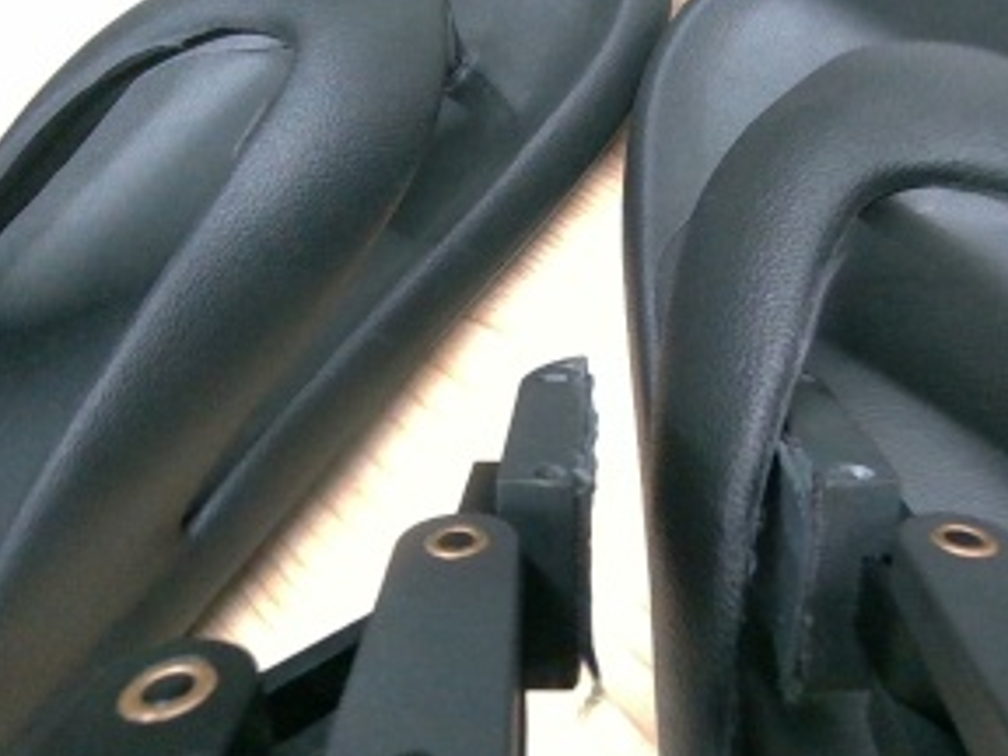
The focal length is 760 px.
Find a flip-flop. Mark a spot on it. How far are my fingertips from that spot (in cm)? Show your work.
Where the fingertips would meet: pixel (663, 425), depth ≈ 11.2 cm
Flip-flop: pixel (274, 180), depth ≈ 11.8 cm
Ahead = object depth - fingertip depth = 11.8 - 11.2 = 0.6 cm
Right of the fingertips ≈ -6.0 cm
Down from the fingertips ≈ -3.8 cm
Total distance = √(ahead² + right² + down²) = √(0.6² + (-6.0)² + (-3.8)²) = 7.1 cm
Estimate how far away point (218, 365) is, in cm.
12.2
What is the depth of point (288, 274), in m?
0.12
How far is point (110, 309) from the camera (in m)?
0.17
